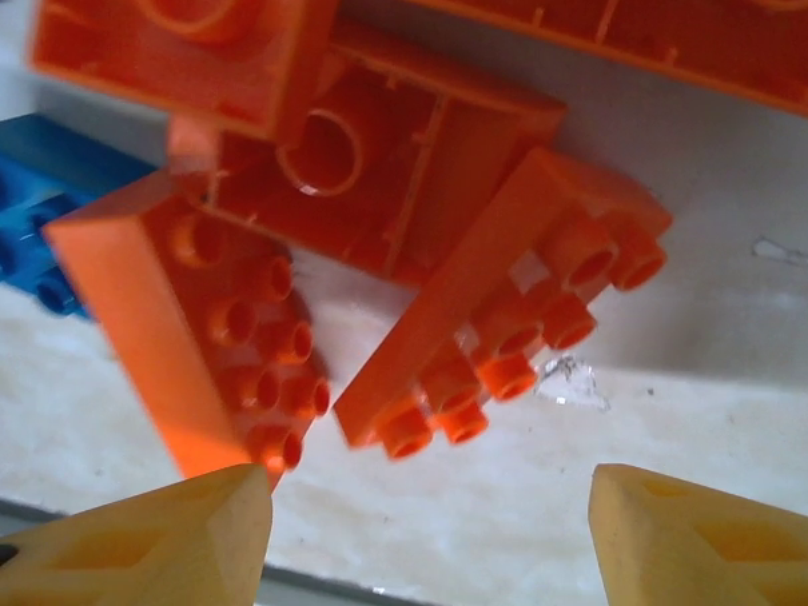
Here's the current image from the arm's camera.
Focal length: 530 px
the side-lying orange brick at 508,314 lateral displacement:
right by 11 mm
